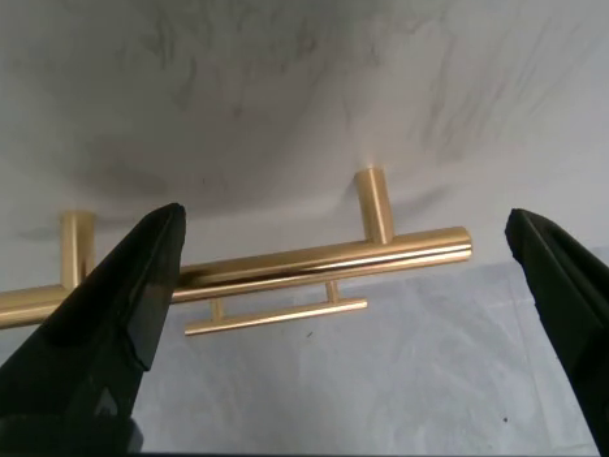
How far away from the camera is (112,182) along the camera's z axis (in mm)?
154

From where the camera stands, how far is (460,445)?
0.506 metres

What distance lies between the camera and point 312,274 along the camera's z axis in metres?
0.153

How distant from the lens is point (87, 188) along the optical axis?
0.155 meters

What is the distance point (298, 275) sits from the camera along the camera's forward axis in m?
0.154

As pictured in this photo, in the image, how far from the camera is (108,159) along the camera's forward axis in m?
0.140

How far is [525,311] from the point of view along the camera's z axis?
0.502 m

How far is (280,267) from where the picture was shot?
0.154 meters

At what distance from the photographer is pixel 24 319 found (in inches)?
6.00
